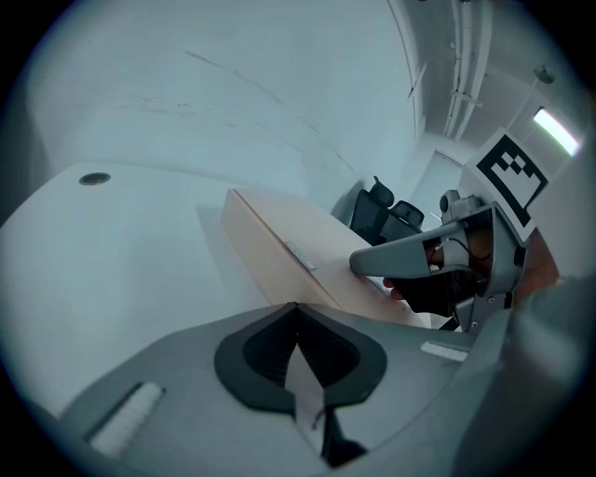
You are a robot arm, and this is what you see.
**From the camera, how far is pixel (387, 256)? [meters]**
It's about 0.108m away.

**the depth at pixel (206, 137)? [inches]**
Pixel (206, 137) sits about 11.7in away.

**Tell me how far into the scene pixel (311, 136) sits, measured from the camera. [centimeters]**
51.7cm.

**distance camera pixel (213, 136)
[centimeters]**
About 30.9cm.

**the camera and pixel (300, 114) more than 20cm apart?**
Yes.

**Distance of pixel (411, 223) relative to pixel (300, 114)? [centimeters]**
About 124.6cm.

